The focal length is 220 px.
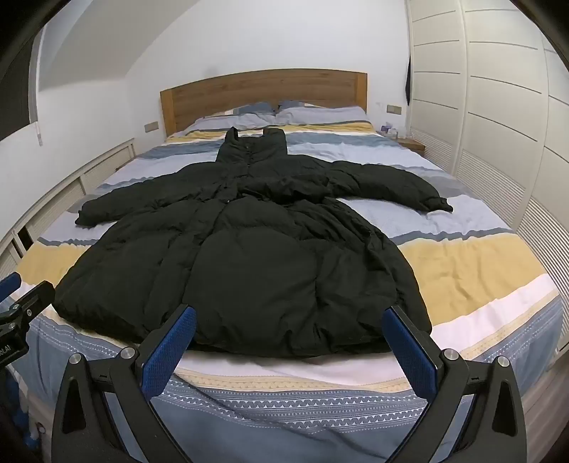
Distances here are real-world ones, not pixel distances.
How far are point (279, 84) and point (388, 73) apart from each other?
3.294ft

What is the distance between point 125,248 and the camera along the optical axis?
0.284 m

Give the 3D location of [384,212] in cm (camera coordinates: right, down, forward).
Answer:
(20.9, -6.5, 44.8)

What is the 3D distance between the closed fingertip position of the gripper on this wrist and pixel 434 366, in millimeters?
89

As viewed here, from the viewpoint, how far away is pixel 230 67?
53.85 inches

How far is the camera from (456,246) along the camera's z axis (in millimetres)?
369

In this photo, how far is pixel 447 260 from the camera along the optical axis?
34.3 centimetres

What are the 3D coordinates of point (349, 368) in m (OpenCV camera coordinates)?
(0.067, 0.139, 0.209)

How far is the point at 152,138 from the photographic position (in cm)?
170.0

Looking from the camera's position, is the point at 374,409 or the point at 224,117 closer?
the point at 374,409

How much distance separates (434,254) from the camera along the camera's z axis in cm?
35.2

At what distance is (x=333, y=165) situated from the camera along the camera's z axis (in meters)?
0.599

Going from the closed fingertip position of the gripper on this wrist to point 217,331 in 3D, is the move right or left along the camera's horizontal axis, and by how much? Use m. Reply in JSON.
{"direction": "left", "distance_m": 0.068}

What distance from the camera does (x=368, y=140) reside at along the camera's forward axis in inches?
41.50

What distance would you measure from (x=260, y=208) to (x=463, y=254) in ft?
1.367

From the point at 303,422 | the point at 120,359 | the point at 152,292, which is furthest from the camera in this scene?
the point at 152,292

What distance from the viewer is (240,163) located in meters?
0.645

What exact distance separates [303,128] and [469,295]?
1344 millimetres

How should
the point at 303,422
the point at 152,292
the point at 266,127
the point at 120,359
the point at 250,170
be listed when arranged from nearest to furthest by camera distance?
the point at 120,359 → the point at 303,422 → the point at 152,292 → the point at 250,170 → the point at 266,127

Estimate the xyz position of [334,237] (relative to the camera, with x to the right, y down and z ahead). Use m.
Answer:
(0.072, -0.007, 0.342)

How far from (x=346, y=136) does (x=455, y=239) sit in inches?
37.69

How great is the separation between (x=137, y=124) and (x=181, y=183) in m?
1.837

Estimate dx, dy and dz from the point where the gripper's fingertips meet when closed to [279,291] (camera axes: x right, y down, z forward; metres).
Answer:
(-0.010, 0.016, 0.105)

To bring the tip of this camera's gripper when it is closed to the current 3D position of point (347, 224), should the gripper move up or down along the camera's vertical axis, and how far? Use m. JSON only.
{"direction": "up", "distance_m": 0.065}

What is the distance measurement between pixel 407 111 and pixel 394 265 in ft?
6.986
